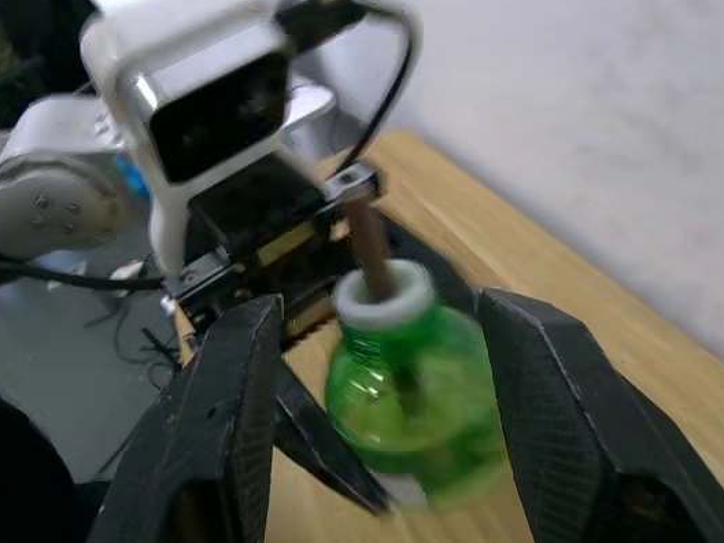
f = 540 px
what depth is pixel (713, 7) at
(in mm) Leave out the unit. 254
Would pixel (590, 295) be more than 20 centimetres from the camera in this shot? yes
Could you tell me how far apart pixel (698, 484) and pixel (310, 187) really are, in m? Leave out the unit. 0.122
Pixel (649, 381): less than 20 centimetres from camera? no
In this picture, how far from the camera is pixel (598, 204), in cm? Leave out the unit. 40.9
